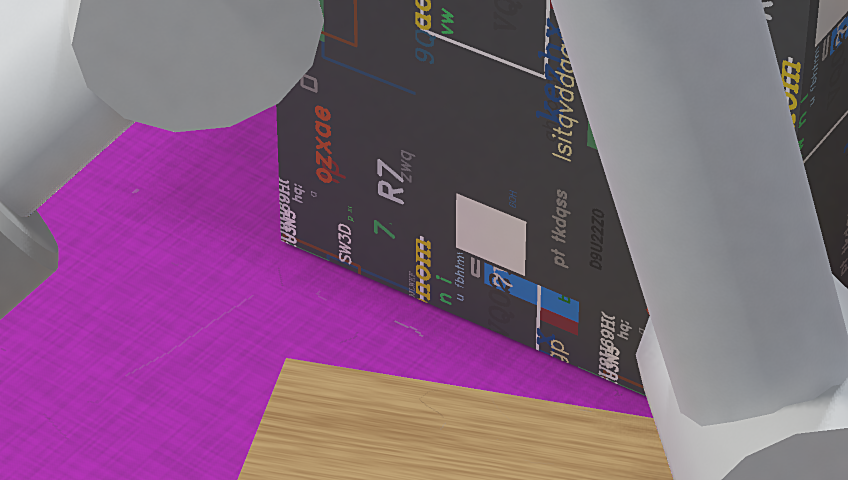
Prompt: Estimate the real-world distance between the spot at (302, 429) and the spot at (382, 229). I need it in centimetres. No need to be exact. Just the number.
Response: 8

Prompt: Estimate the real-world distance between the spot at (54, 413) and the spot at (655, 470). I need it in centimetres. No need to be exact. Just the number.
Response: 19

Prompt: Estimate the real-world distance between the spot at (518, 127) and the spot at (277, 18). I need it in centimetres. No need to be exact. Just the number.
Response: 27

